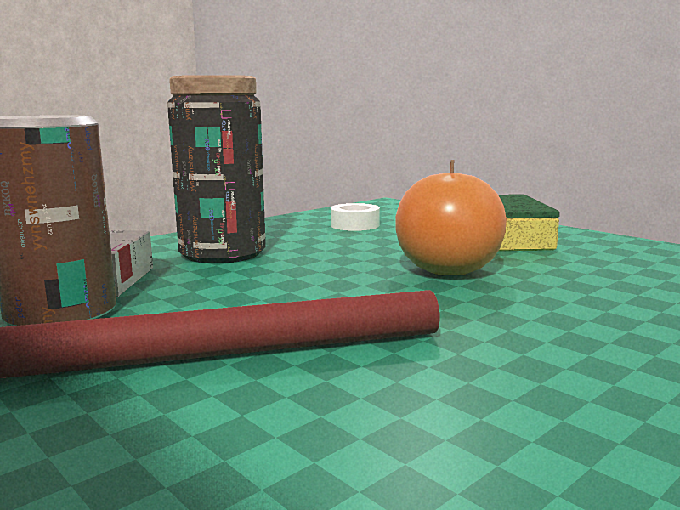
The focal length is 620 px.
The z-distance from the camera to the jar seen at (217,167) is 0.48 m.
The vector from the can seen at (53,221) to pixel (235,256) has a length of 0.18 m.
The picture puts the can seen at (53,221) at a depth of 0.35 m.
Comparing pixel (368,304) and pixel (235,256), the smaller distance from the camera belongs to pixel (368,304).
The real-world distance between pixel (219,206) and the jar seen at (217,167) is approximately 0.03 m.
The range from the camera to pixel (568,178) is 2.79 m.
